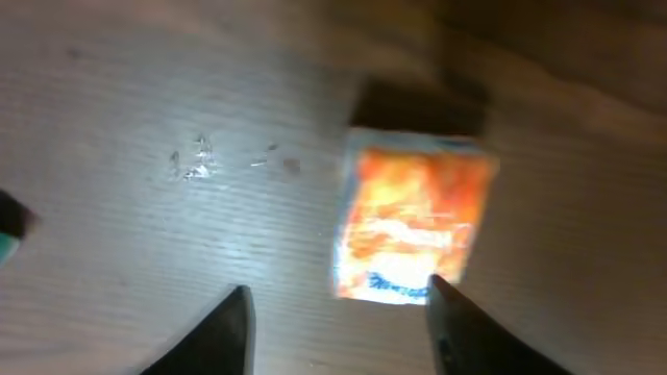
fingertips to the orange packet, forward component along the gripper's axis only?
1) 3.7 centimeters 2) 9.4 centimeters 3) 15.1 centimeters 4) 5.9 centimeters
1)
how far sideways is the orange packet from the tool tip
1) 3.2 centimeters to the left 2) 3.2 centimeters to the right
2)
Homework: in the wrist camera image, how far above or below the gripper axis is the orange packet?
0.6 centimeters up
